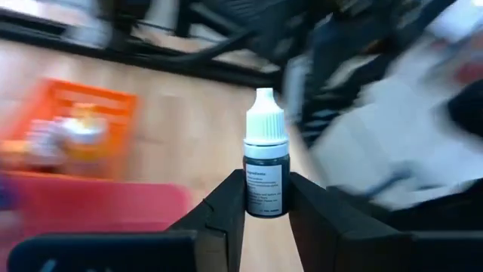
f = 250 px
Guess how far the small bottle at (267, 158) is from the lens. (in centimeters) 8.8 cm.
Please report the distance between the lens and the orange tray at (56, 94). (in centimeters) 32.3 cm.
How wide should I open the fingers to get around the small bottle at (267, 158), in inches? 0.6 in.
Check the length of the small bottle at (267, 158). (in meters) 0.049 m.
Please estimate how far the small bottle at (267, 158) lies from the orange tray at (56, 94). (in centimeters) 35.5 cm.
